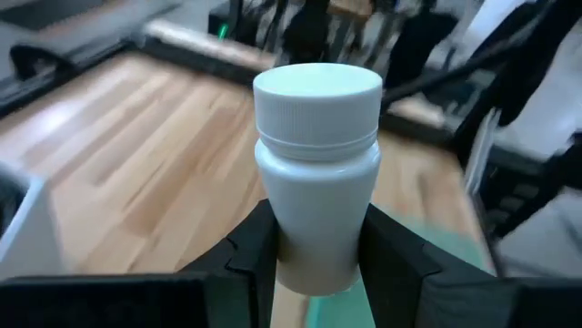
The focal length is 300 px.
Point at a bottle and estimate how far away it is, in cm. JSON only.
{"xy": [318, 99], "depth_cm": 6.7}
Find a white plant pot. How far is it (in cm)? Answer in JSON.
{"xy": [31, 250], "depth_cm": 19.4}
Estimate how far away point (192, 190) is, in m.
0.40
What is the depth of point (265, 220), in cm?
8.6
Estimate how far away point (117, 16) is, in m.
2.67
